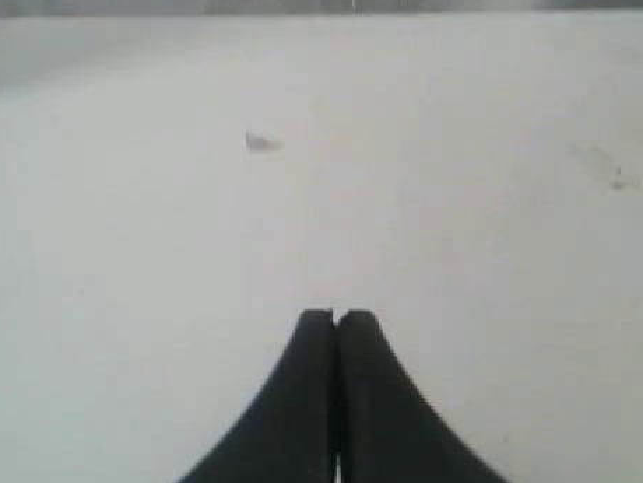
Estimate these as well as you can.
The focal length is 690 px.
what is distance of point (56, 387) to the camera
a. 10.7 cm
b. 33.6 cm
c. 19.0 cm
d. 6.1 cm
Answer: b.
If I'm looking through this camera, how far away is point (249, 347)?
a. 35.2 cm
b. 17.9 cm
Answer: a.
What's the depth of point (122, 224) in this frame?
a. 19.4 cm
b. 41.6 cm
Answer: b.
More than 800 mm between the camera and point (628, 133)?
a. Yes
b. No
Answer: b.
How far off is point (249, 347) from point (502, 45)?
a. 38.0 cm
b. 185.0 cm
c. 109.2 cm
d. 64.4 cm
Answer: a.
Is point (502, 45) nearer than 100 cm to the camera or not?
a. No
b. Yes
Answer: b.
